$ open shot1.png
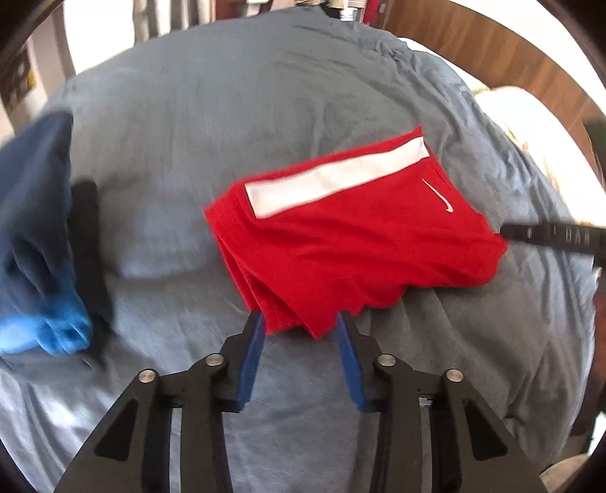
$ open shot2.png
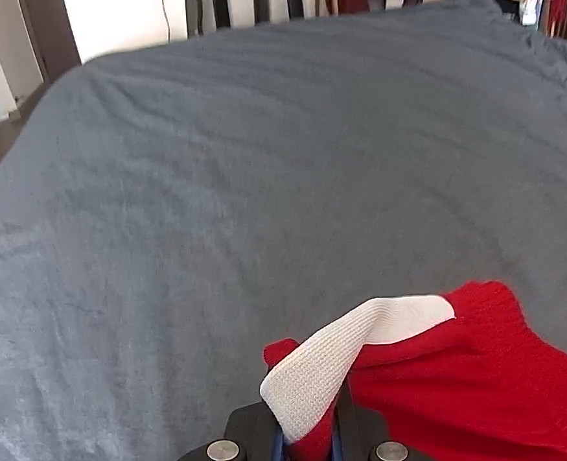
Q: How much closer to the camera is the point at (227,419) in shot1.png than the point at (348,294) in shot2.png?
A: 0.258 meters.
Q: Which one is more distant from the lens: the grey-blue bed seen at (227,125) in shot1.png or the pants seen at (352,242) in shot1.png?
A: The grey-blue bed.
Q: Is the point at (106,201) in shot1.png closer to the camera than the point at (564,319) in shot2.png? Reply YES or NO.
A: YES.
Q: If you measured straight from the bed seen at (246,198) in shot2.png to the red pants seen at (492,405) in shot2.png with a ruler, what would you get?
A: About 0.424 meters.
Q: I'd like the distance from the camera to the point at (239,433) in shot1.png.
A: About 0.117 meters.
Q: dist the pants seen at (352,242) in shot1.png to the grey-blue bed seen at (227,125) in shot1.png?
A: About 0.205 meters.
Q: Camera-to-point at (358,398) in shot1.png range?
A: About 0.066 meters.
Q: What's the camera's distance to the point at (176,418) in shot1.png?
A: About 0.114 meters.
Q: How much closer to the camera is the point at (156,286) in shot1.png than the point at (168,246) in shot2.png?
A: 0.298 meters.
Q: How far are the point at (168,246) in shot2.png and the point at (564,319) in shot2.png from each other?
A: About 0.445 meters.
